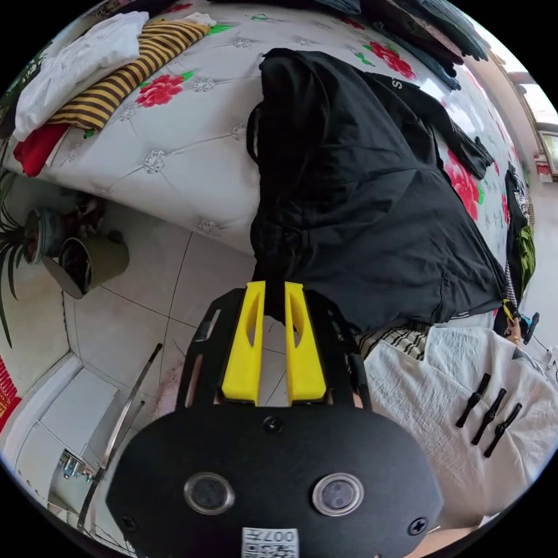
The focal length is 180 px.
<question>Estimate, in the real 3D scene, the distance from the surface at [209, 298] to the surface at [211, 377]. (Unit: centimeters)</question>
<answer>My estimate is 113.0 cm.</answer>
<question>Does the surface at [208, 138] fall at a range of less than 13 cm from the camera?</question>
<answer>no</answer>
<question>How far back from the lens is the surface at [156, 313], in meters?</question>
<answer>It's about 1.069 m away.</answer>
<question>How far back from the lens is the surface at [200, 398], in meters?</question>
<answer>The surface at [200, 398] sits about 0.055 m away.</answer>
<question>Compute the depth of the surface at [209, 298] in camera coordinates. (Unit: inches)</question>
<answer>Estimated at 43.7 in.</answer>
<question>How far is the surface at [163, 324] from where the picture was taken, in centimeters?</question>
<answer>Somewhere near 109.3 cm.</answer>
